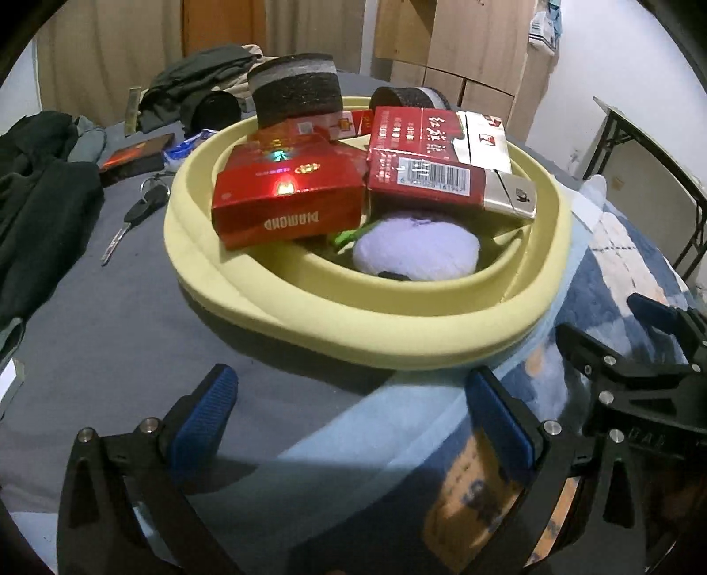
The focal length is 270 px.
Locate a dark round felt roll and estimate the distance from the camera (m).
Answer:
(296, 89), 0.135 m

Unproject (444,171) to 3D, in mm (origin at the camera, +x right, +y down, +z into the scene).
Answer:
(44, -55, 111)

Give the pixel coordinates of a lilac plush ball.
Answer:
[416, 252]

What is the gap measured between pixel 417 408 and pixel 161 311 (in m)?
0.130

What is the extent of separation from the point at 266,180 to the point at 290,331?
52mm

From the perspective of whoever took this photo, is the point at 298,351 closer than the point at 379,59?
Yes

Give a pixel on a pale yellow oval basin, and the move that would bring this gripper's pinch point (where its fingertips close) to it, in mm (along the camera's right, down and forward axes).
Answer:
[309, 319], offset (-11, -27, -54)

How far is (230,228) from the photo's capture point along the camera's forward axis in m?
0.084

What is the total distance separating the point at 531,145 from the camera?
1.414 meters

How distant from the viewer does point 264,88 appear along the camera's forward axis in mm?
134

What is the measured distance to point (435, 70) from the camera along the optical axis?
132.3cm

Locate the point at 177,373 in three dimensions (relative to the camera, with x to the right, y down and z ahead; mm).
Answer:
(-76, 37, 99)

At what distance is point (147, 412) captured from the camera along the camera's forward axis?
0.279 feet

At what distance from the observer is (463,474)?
0.247ft

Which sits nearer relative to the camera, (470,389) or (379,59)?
(470,389)

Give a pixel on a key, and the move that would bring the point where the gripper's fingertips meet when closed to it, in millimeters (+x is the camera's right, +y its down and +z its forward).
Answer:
(133, 221), offset (-164, -87, 21)

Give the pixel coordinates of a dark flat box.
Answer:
(133, 159)

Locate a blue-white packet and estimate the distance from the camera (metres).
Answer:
(186, 148), 0.202 metres

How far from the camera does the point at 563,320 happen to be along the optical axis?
0.111m

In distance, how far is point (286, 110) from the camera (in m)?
0.142

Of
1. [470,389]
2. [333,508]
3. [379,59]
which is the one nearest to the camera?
[333,508]

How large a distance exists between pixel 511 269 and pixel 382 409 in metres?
0.083

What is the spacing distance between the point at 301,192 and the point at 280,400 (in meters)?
0.077
